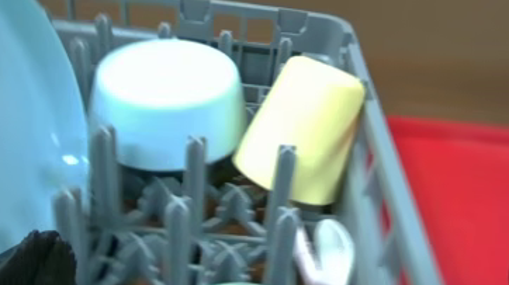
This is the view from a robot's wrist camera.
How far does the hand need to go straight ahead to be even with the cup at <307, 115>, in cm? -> 18.1 centimeters
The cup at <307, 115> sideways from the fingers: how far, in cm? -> right by 0.9 centimeters
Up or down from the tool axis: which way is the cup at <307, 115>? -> down
